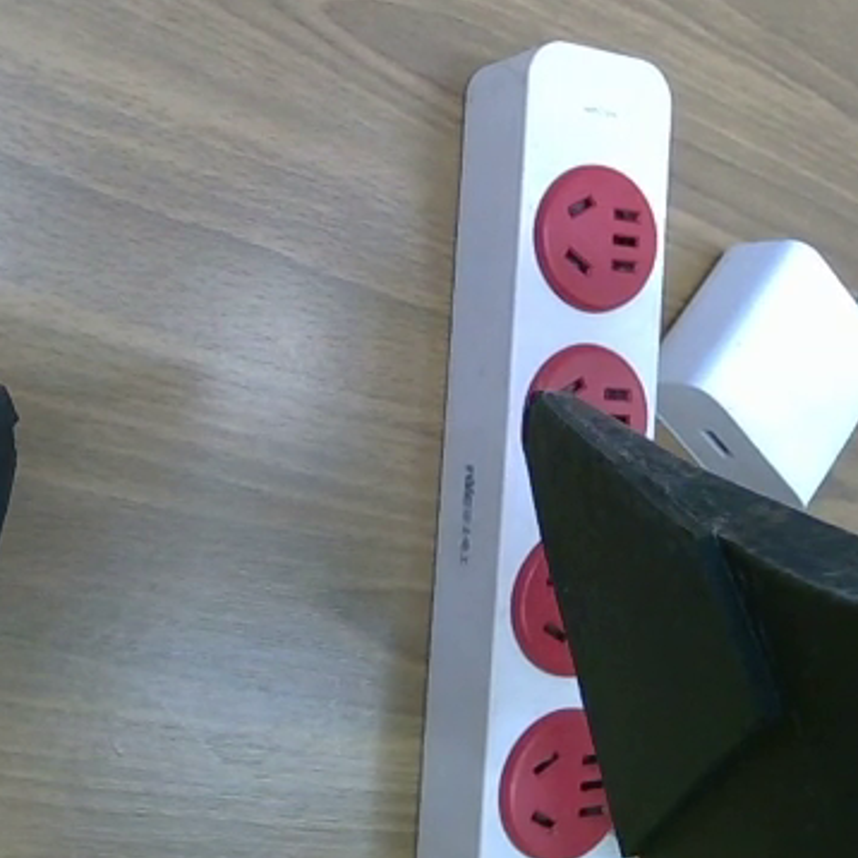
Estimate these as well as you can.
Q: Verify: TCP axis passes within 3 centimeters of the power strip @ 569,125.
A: No.
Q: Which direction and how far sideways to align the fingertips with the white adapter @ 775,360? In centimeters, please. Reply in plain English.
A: The left/right displacement of the white adapter @ 775,360 relative to the tool tip is 13.3 centimeters to the right.
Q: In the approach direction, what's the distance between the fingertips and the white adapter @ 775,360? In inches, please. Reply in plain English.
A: Moving straight along its axis, the tool tip reaches the level of the white adapter @ 775,360 after 2.6 inches.
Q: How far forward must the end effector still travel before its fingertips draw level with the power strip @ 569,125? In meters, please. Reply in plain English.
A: The approach depth from the fingertips to the power strip @ 569,125 is about 0.097 meters.
